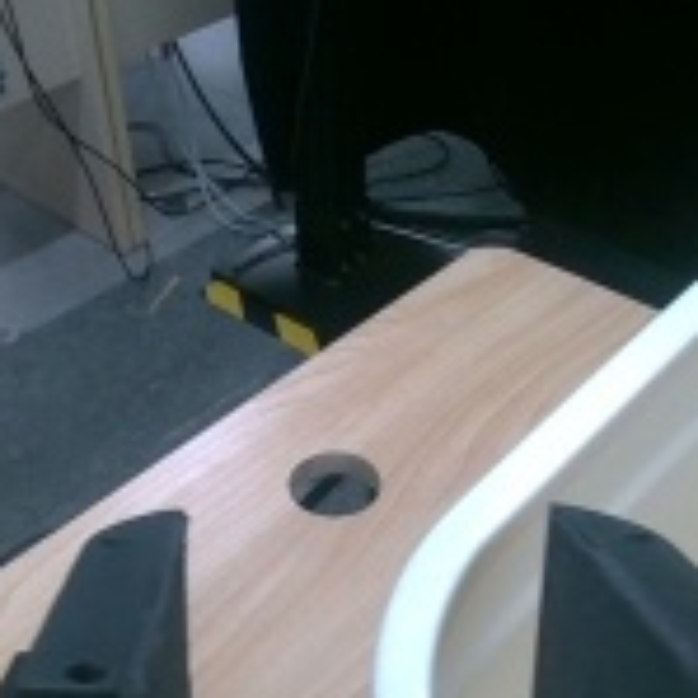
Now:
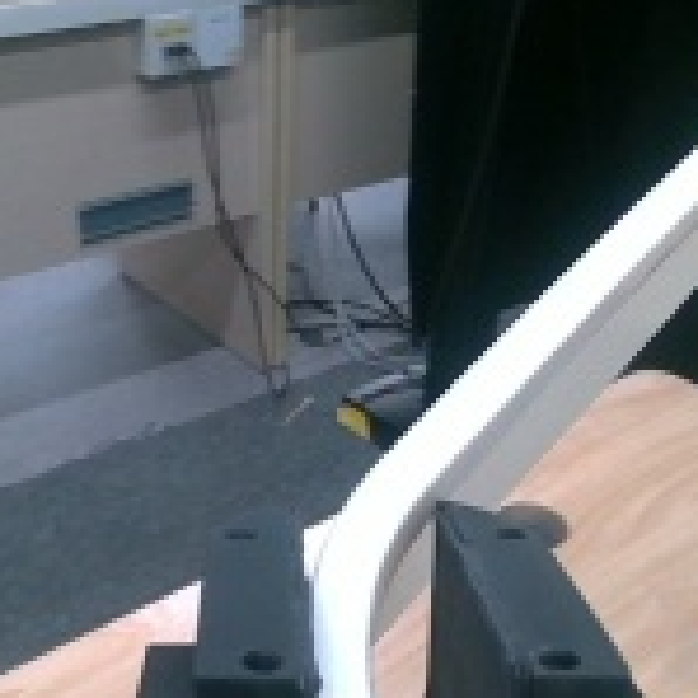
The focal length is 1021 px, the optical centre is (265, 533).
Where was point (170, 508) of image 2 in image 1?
[33, 427]
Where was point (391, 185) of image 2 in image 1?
[222, 25]
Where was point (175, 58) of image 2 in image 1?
out of view
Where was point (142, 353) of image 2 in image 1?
out of view
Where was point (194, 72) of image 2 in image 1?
out of view
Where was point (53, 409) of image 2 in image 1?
out of view
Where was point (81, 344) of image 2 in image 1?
out of view
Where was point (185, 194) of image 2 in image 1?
out of view
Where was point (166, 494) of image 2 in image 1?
[27, 411]
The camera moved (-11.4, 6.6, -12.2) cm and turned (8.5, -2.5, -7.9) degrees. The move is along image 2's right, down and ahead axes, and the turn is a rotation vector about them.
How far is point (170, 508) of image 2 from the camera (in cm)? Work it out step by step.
Same point in image 1: (33, 427)
Lens distortion: small
Without the rotation = (33, 427) rotated by (-8.5, 2.5, 7.9) degrees = (87, 551)
Shift in x = 87 − 170 = -83 px
Pixels from centre = 87 − 265 = -178 px
Depth = (focal length × move right − pixels from centre × move ahead) ÷ shift = (1021 × (-11.4) − (-178) × (-12.2)) ÷ (-83) = (-11639.4 − 2171.6) ÷ (-83) = -13811 ÷ (-83) = 166.4 cm
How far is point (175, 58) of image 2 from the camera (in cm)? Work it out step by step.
Same point in image 1: out of view, so can't triangulate
Estimated depth ≈ 149.4 cm
